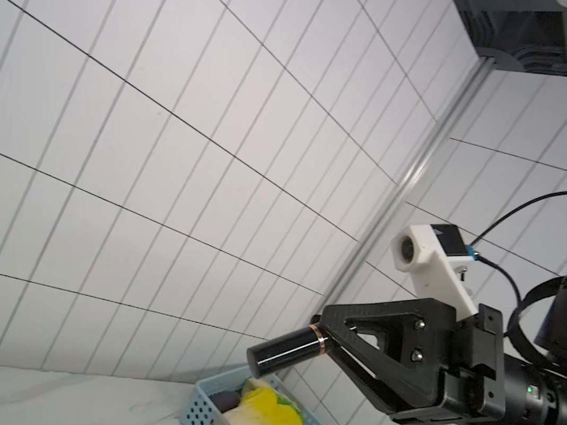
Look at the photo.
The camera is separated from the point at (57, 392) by 49.9 centimeters.
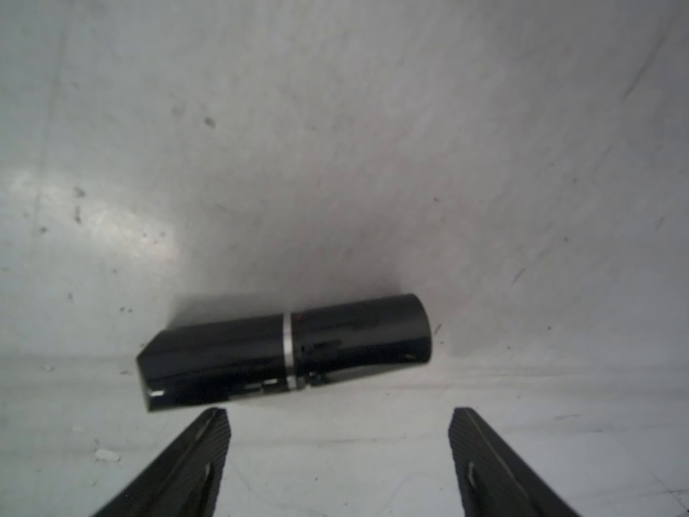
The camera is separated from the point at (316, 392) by 10.9 centimeters.
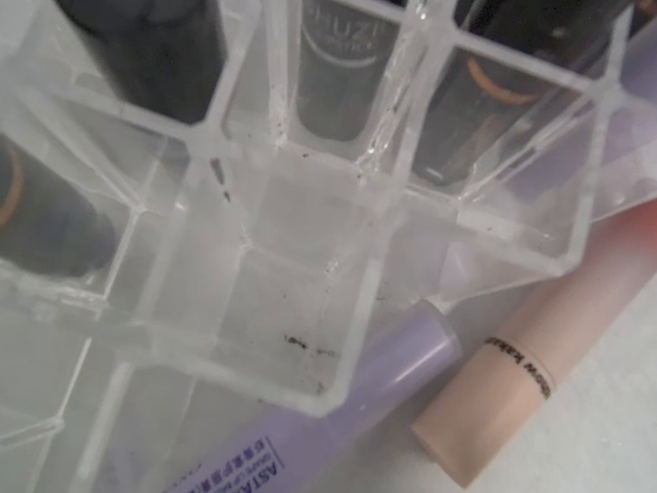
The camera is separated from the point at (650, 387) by 13.7 centimeters.
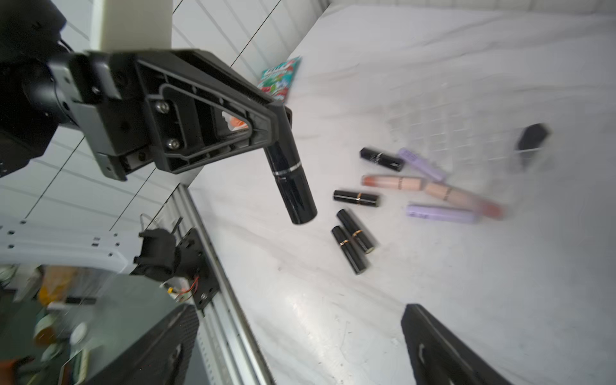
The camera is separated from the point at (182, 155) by 13.8 centimeters.
